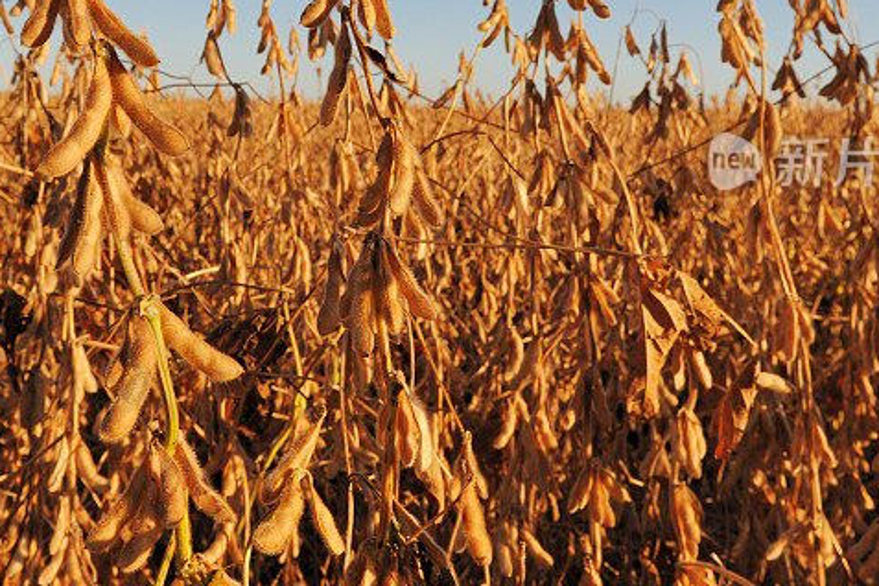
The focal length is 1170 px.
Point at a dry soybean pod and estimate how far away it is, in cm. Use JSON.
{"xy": [82, 128], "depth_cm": 44.6}
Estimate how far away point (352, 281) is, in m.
0.536
